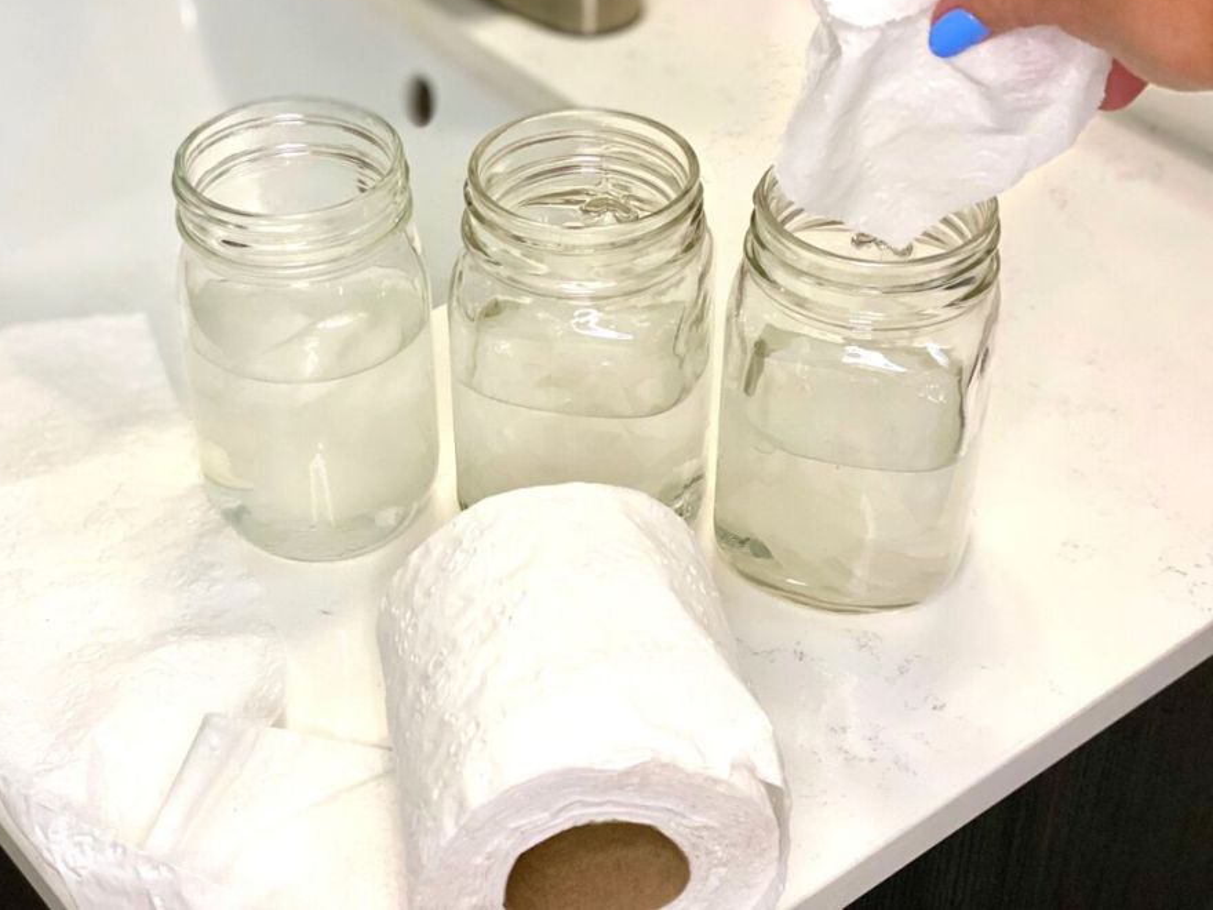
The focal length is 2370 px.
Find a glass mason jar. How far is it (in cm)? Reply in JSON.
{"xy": [306, 327], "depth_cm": 74.4}
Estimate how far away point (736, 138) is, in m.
0.94
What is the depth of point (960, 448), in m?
0.70
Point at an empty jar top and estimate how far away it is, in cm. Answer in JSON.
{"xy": [585, 195], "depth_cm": 73.4}
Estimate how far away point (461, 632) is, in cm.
63.4
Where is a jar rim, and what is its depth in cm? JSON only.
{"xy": [906, 266], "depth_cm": 66.4}
